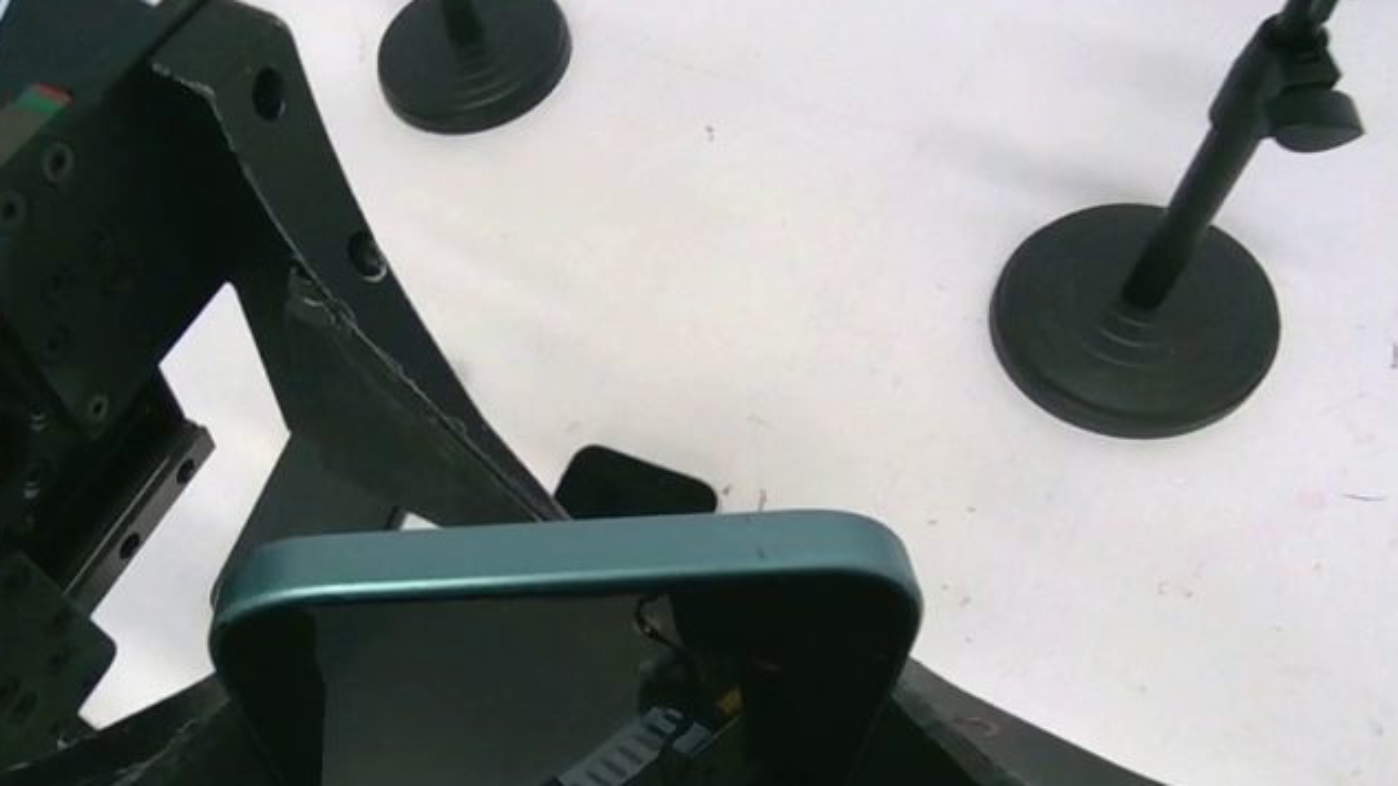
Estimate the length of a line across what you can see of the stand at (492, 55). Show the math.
True span ~ 11.3 cm
Edges: (378, 55), (568, 55)
Apparent span = 568 - 378 = 190 px
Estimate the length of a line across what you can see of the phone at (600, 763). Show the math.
True span ~ 6.6 cm
Edges: (283, 780), (859, 750)
Apparent span = sqrt((859 - 283)**2 + (780 - 750)**2) = 577 px
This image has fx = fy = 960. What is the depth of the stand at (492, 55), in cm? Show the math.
Depth = focal length * true span / apparent span = 960 * 11.3 / 190 = 57.1 cm
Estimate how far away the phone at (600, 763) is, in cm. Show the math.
Depth = focal length * true span / apparent span = 960 * 6.6 / 577 = 11.0 cm
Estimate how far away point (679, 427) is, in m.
0.432
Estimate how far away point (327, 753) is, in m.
0.105
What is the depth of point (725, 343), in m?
0.446
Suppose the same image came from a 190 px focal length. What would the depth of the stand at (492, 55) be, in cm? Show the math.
Depth = focal length * true span / apparent span = 190 * 11.3 / 190 = 11.3 cm
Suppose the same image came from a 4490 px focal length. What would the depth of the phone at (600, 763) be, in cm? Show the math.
Depth = focal length * true span / apparent span = 4490 * 6.6 / 577 = 51.4 cm
